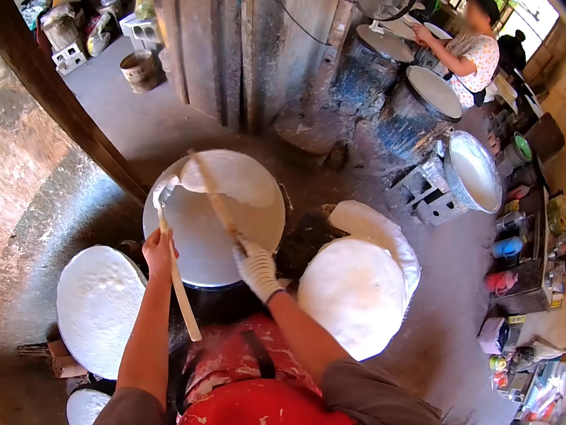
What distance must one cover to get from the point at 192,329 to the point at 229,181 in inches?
15.37

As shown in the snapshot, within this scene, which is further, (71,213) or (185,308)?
(71,213)

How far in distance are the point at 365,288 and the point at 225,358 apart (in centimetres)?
46.4

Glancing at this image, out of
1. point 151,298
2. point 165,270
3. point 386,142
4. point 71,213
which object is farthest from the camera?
point 386,142

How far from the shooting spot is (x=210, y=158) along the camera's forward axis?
2.104 ft

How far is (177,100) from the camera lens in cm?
174.8

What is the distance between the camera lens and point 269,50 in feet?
3.23

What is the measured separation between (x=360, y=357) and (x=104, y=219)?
1039 mm

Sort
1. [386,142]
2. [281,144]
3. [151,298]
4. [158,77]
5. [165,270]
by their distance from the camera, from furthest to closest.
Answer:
[158,77] → [281,144] → [386,142] → [165,270] → [151,298]

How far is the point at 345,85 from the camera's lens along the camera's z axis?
1436mm

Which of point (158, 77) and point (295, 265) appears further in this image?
point (158, 77)

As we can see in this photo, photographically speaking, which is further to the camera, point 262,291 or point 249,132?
point 249,132

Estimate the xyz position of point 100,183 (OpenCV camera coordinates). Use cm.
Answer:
(-56.4, -10.1, 59.6)

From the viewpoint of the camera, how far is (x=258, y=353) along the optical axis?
0.47m

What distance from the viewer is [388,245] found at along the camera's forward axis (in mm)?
854

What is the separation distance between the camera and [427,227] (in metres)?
1.62

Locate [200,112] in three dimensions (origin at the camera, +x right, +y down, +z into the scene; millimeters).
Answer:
(-613, -781, 1674)

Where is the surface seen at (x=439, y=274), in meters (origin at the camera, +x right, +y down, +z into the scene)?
(1.172, 0.431, 1.481)

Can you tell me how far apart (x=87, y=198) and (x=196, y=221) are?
15.72 inches

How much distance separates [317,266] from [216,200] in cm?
34.9

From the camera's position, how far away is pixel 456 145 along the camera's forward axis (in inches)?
48.56

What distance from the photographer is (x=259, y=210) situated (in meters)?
0.63

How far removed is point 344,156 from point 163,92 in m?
1.62
